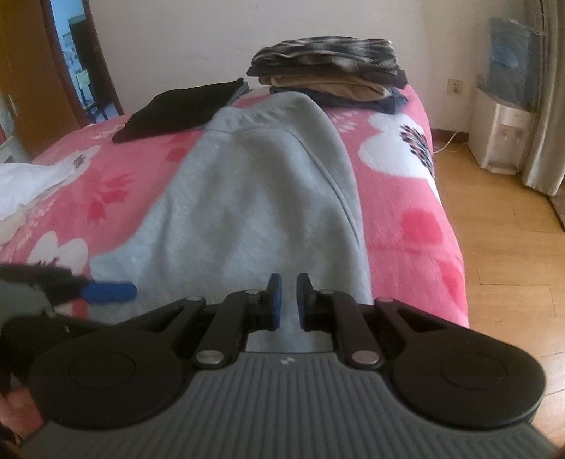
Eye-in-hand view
the depth at the wooden floor at (512, 247)? I need it in cm. Round it. Return JSON.

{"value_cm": 69}

Compute the depth of the surface at (397, 292) in camera coordinates. I need it in cm. Round it. Return JSON.

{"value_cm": 18}

Depth reading at the surface at (500, 264)? I need it in cm. Round it. Return JSON.

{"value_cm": 67}

Depth-wise, how much farther is the surface at (415, 174) than the surface at (108, 260)? I need it in cm. Round it. Return JSON.

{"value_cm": 7}

Please report the distance between the lens and the surface at (231, 198). I need it in cm. Round it. Return JSON.

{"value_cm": 25}

